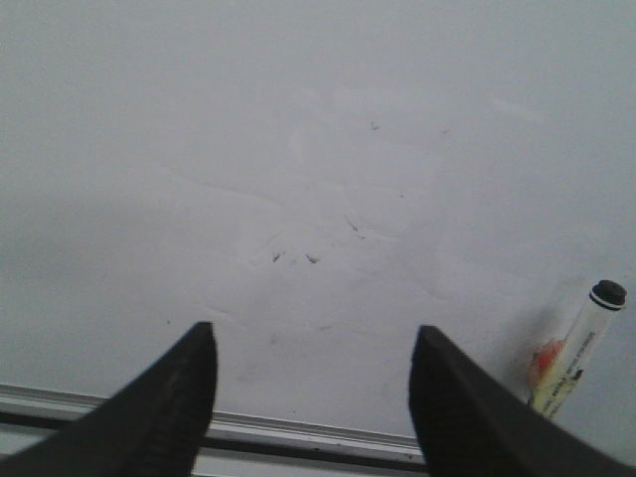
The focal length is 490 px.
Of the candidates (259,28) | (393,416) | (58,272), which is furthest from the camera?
(393,416)

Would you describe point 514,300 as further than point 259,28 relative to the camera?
Yes

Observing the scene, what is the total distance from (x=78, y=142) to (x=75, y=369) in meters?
0.133

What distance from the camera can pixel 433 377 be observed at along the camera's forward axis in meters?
0.099

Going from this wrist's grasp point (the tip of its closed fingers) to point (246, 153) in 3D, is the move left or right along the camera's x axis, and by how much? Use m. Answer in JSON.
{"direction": "left", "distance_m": 0.030}

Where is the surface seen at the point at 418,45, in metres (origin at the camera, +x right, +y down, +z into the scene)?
(0.039, -0.068, 0.193)

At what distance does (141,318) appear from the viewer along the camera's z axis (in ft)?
0.827

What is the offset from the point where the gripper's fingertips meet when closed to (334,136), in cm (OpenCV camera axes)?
(0.7, -6.8, 9.3)

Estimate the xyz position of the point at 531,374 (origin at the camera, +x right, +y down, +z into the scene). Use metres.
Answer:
(0.123, 0.090, 0.286)

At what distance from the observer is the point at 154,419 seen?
0.236 feet

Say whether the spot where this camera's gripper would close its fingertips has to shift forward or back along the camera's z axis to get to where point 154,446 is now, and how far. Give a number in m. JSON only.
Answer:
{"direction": "back", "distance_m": 0.048}

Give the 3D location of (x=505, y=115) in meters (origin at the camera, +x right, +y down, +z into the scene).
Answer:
(0.080, -0.044, 0.210)

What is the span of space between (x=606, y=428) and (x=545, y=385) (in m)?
0.101

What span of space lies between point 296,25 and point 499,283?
164mm

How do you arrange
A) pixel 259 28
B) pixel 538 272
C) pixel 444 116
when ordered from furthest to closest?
pixel 538 272 → pixel 444 116 → pixel 259 28

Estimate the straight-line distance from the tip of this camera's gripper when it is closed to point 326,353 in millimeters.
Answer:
163

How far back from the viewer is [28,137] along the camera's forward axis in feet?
0.658

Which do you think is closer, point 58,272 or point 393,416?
point 58,272

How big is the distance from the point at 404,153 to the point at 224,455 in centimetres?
23.6

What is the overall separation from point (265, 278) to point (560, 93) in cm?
15.7

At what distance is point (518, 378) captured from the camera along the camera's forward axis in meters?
0.296

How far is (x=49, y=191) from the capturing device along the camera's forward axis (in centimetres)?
21.2

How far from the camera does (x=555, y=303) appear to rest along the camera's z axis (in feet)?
0.878

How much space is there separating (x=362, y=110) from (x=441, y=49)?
3.9cm

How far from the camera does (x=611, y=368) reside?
0.299 meters

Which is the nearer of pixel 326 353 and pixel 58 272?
pixel 58 272

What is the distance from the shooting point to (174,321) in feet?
0.834
